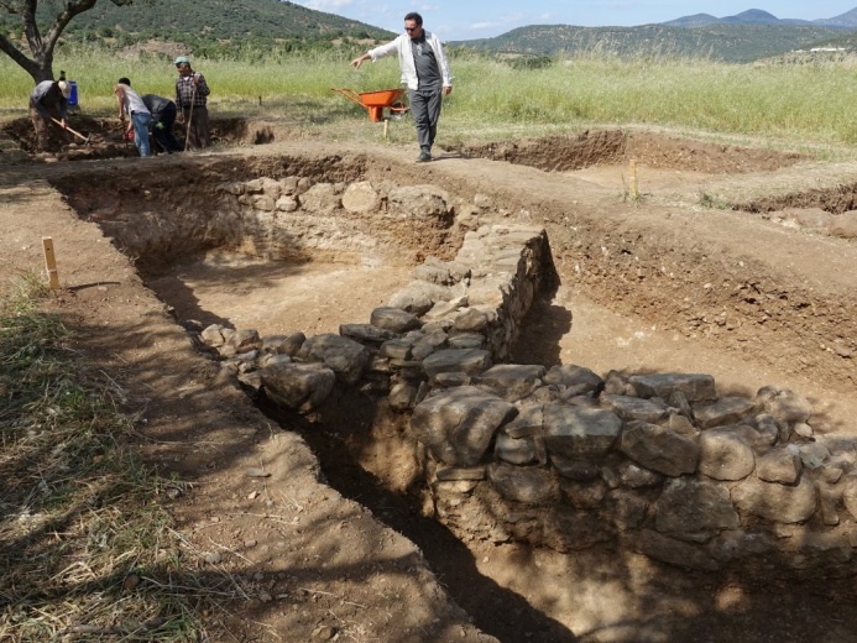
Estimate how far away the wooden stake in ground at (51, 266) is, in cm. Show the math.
Opposite edges: (47, 237), (55, 290)
Actual size ≈ 32.7 cm
Size in pixels = √((55 − 47)² + (290 − 237)²) = 54 px
Focal length ≈ 740 px
Depth = focal length × actual size / size in pixels = 740 × 32.7 / 54 = 448.1 cm
